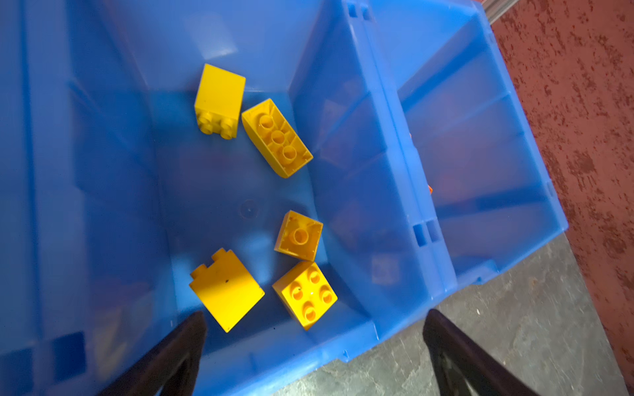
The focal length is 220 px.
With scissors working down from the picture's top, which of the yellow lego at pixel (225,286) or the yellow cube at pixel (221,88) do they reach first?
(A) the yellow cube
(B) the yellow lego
A
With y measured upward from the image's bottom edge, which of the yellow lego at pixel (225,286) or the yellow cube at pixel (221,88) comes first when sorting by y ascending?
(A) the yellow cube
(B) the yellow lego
B
